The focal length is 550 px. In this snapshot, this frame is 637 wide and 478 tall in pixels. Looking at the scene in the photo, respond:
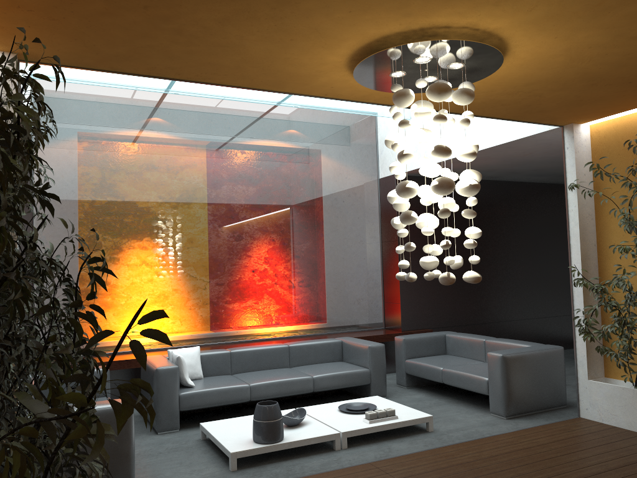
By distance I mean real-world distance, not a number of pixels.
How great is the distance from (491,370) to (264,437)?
2.56 metres

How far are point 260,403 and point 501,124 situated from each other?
13.9ft

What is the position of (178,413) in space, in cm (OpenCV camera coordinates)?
(-142, 177, 558)

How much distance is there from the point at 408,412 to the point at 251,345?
2695mm

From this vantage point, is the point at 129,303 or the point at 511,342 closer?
the point at 511,342

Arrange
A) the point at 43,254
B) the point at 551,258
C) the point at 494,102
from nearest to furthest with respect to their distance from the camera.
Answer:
the point at 43,254
the point at 494,102
the point at 551,258

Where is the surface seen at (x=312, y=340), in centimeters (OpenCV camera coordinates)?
(-8, 132, 720)

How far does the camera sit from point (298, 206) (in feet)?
27.1

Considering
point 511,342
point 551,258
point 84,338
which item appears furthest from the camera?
point 551,258

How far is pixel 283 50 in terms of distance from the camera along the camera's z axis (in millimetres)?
3523

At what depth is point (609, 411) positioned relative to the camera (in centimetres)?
530

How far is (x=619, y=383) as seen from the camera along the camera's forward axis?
5455 millimetres

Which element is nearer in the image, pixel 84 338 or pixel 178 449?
pixel 84 338

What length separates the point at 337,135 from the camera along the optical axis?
864 cm

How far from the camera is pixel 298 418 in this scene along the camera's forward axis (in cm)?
523

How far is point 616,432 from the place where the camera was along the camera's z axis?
5046 millimetres

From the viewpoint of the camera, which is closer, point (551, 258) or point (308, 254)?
point (308, 254)

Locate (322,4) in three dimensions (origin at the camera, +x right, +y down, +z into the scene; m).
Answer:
(0.02, -1.25, 2.93)

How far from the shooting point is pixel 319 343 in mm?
7078

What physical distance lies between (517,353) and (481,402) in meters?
0.94

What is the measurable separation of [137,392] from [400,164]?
10.5 ft

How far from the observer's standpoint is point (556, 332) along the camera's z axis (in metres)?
9.83

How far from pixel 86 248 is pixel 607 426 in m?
6.14
